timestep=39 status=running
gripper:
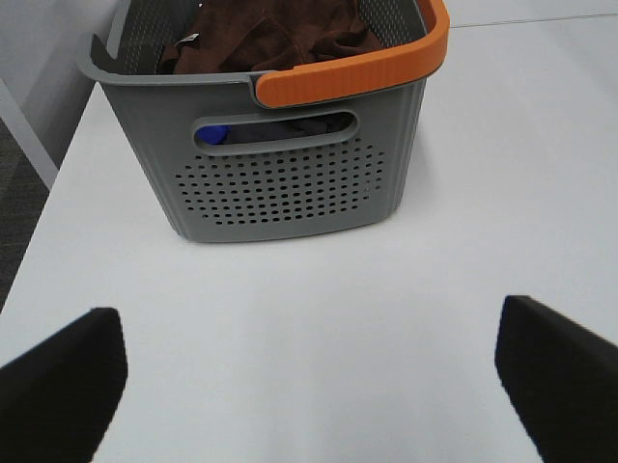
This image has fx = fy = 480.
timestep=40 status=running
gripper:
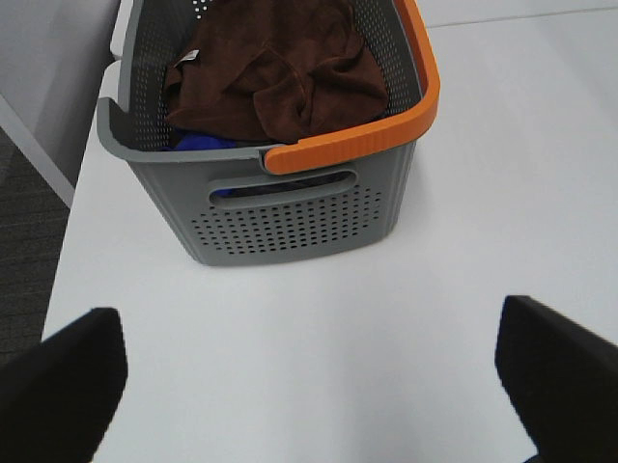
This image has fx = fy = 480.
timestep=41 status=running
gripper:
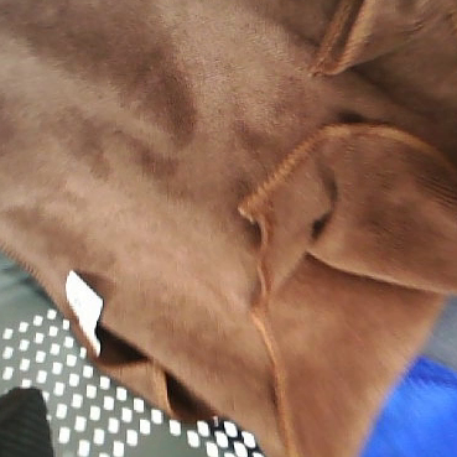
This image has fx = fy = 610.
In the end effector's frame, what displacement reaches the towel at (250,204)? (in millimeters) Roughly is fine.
6 mm to the left; 22 mm up; 84 mm forward.

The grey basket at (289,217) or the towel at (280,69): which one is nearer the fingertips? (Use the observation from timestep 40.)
The grey basket.

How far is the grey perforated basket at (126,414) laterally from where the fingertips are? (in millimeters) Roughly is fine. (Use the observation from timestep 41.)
63 mm to the left.

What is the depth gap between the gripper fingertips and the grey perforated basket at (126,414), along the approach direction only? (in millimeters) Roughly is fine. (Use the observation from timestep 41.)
132 mm.

